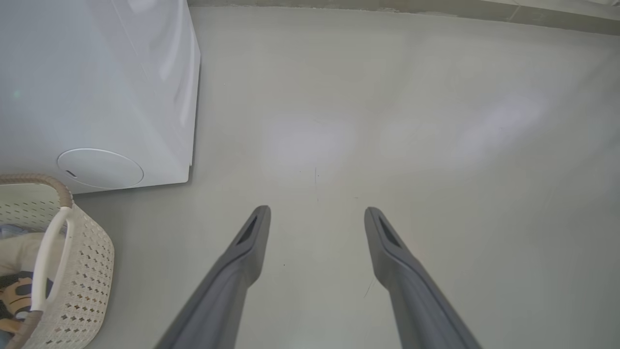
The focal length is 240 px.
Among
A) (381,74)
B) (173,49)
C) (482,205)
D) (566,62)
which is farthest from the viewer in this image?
(566,62)

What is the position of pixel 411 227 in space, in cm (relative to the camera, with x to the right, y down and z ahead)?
(18.4, 9.6, 42.8)

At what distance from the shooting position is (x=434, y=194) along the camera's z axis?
469 mm

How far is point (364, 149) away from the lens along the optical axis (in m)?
0.513

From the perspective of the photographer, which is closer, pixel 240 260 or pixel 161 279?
pixel 240 260

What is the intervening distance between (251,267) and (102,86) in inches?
10.90

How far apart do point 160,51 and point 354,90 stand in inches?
17.18

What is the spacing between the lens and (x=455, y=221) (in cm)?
44.1

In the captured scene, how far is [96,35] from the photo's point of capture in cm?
19.9

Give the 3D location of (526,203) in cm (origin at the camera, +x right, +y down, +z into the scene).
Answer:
(45.1, 6.3, 48.0)

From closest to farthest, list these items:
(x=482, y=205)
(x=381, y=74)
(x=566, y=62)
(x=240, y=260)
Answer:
1. (x=240, y=260)
2. (x=482, y=205)
3. (x=381, y=74)
4. (x=566, y=62)

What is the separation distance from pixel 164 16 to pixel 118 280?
402mm

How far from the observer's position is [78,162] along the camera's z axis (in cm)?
32.0

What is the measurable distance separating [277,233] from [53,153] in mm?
322

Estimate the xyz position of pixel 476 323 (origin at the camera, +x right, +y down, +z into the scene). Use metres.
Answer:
(0.255, 0.228, 0.352)

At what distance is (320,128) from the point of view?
21.06 inches

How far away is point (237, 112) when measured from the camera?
53.6 centimetres

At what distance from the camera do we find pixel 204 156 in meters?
0.465

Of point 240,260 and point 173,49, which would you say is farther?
point 173,49

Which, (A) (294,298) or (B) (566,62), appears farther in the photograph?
(B) (566,62)

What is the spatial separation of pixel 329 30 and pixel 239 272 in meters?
0.864

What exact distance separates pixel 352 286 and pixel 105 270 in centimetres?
34.9

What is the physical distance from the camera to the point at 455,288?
37.7cm
